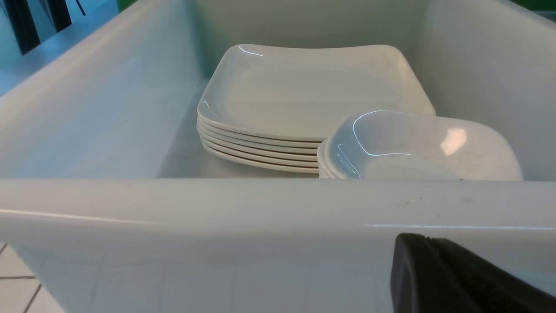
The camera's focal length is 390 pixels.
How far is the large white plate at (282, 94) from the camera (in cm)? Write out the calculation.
Physical size ≈ 23.9 cm
Edge pixels: (204, 92), (425, 93)
Size in the image = √((425 - 204)² + (93 - 92)²) = 221 px
Depth = focal length × physical size / size in the image = 390 × 23.9 / 221 = 42.2 cm
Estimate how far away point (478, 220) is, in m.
0.12
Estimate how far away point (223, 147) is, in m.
0.38
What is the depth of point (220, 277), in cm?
14.9
